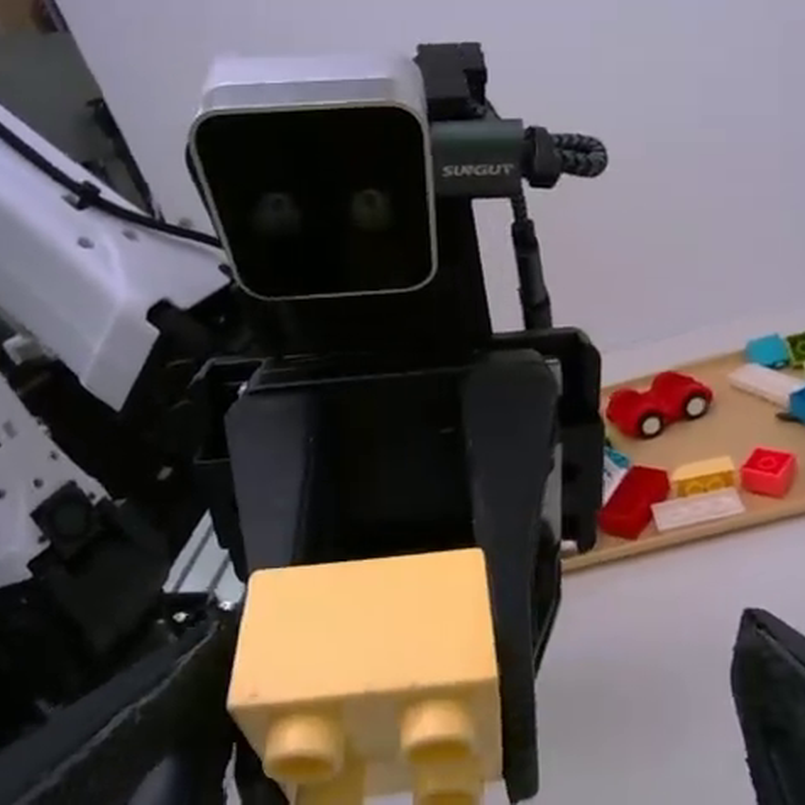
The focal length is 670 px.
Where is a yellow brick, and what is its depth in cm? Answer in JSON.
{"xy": [366, 628], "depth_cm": 8.4}
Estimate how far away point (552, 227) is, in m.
0.78
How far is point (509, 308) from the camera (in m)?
0.83
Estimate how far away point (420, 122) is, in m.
0.11
